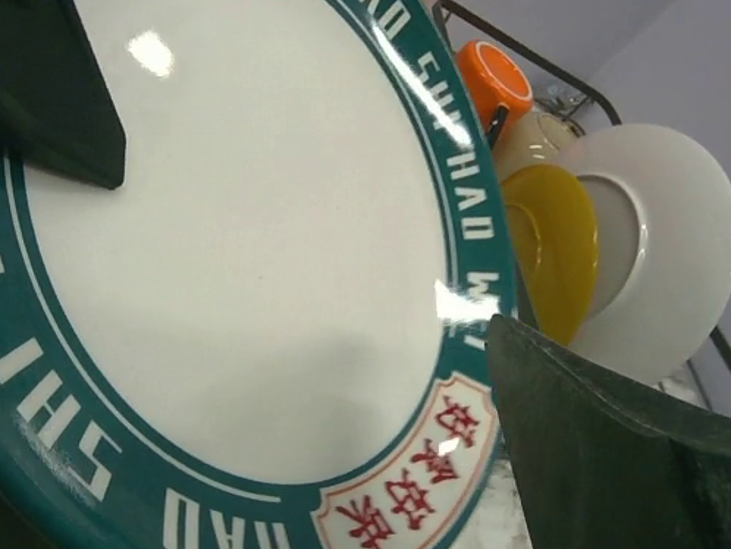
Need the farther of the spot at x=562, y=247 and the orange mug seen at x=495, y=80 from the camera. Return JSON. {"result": "orange mug seen at x=495, y=80"}
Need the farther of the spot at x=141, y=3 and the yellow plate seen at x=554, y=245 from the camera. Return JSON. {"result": "yellow plate seen at x=554, y=245"}
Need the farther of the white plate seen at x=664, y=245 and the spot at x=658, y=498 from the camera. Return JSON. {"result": "white plate seen at x=664, y=245"}
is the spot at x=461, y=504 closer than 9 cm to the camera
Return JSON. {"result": false}
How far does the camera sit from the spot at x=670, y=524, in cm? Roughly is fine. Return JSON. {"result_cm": 7}
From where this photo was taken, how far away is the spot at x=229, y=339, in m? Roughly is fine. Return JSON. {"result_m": 0.14}
